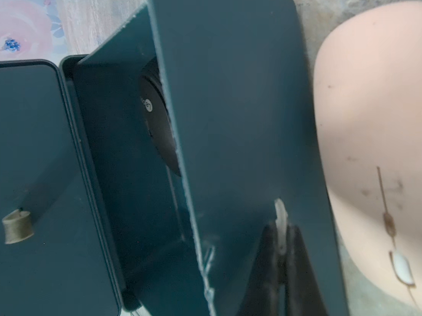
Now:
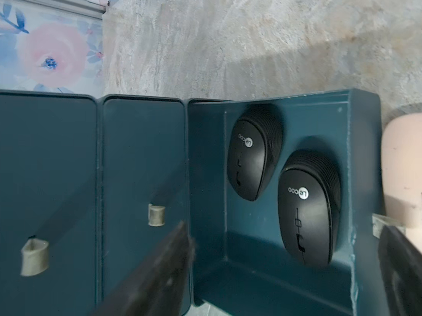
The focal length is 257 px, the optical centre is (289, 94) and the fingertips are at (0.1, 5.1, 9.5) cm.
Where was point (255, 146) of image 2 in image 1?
[157, 110]
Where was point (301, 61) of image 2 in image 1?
out of view
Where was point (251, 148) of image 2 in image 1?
[155, 113]
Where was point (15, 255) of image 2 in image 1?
out of view
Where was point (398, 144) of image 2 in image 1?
[336, 78]
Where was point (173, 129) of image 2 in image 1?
[42, 104]
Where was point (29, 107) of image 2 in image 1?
out of view
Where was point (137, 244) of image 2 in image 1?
out of view
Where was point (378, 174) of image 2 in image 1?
[304, 139]
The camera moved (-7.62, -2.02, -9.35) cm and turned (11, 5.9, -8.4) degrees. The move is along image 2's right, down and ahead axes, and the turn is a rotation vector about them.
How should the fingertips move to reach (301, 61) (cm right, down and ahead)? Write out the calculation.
Same point in image 1: out of view, so can't triangulate
Depth ≈ 27.6 cm
Right of the camera ≈ 1.4 cm
Down from the camera ≈ -3.4 cm
From the fingertips = (right, down, depth) − fingertips = (1.4, -3.4, 27.6) − (0.1, 5.1, 9.5) = (1.3, -8.5, 18.1) cm
Between the fingers? no
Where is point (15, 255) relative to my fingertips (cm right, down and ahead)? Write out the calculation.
Same point in image 1: out of view, so can't triangulate
Depth ≈ 15.6 cm
Right of the camera ≈ -16.7 cm
Down from the camera ≈ 9.2 cm
From the fingertips = (right, down, depth) − fingertips = (-16.7, 9.2, 15.6) − (0.1, 5.1, 9.5) = (-16.8, 4.1, 6.1) cm
Between the fingers? no
